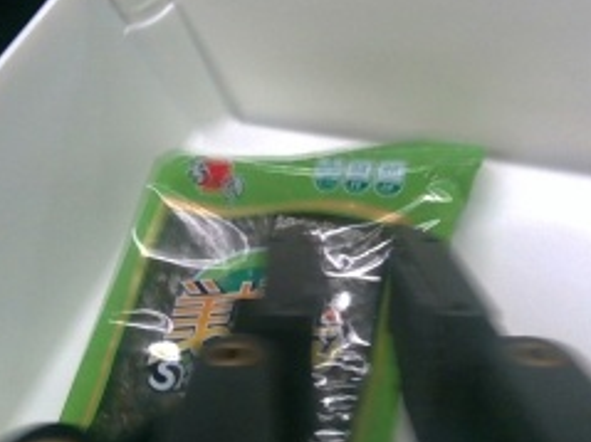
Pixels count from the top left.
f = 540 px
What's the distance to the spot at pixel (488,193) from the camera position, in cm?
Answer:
17.2 cm.
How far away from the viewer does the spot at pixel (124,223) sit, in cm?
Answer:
21.1 cm.
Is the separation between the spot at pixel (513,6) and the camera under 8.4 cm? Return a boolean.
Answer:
False
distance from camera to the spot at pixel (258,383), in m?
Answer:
0.065 m.
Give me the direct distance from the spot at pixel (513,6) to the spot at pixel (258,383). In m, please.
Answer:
0.120 m.
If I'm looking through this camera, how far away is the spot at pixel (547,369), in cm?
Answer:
6.7 cm.
